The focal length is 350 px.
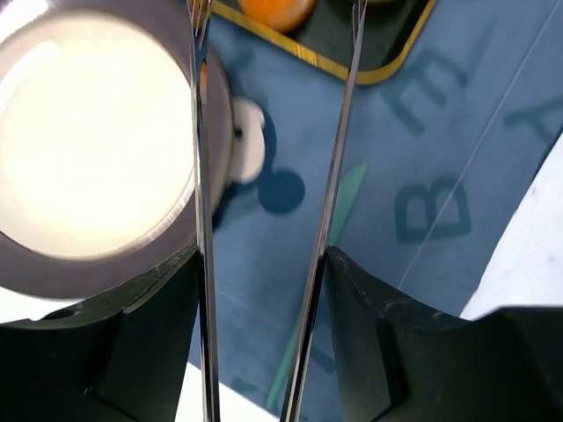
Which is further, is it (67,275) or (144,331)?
(67,275)

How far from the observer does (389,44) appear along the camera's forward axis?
24.3 centimetres

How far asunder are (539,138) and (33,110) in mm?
367

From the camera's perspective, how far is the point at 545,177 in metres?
0.249

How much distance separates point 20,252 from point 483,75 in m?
0.351

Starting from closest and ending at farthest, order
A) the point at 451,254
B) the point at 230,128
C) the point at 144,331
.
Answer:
the point at 144,331
the point at 230,128
the point at 451,254

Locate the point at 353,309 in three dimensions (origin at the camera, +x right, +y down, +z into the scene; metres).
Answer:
(0.021, 0.025, 0.093)

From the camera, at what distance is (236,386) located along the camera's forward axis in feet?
0.828

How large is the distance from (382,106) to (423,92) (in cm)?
3.2

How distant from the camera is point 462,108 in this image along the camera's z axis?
247mm

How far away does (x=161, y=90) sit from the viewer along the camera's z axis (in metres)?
0.242

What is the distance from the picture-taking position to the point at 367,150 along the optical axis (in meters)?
0.248

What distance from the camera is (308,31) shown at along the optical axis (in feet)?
0.803

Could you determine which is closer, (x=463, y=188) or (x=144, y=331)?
(x=144, y=331)

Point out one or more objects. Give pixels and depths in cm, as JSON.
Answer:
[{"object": "round plate", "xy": [88, 132], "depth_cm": 24.6}]

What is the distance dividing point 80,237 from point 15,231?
0.045 m

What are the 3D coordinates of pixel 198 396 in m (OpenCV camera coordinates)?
(-0.057, 0.135, 0.254)

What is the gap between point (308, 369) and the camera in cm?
25.0
